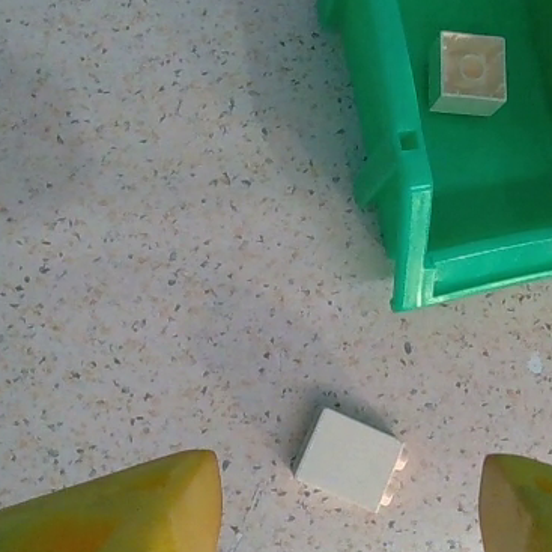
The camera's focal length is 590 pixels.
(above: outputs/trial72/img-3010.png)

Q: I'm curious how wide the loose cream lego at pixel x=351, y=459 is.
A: 0.042 meters.
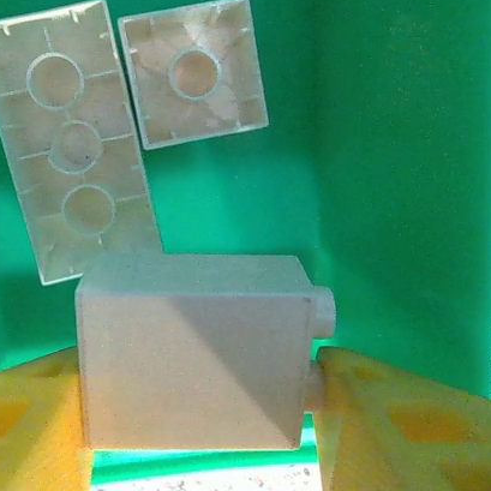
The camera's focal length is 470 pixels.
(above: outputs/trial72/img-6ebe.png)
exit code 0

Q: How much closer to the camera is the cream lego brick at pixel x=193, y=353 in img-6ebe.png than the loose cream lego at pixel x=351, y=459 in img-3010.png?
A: 0.166 meters.
